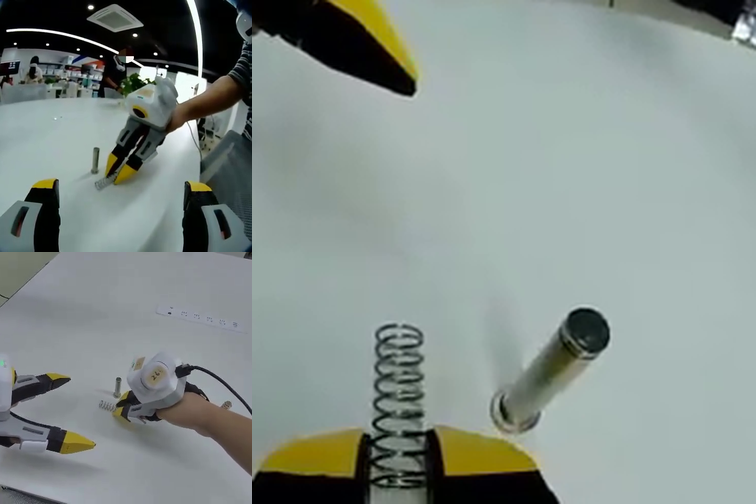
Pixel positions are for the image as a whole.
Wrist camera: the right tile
How far from the short grey metal pin located at (549, 367) is the small coiled steel spring located at (401, 377)? Measure in centimeters. 5.7
what is distance of the small coiled steel spring located at (401, 377) to the camera
Measure in centimeters. 13.3
Find the distance between pixel (706, 239) and pixel (527, 84). Measure in centimeters. 15.0
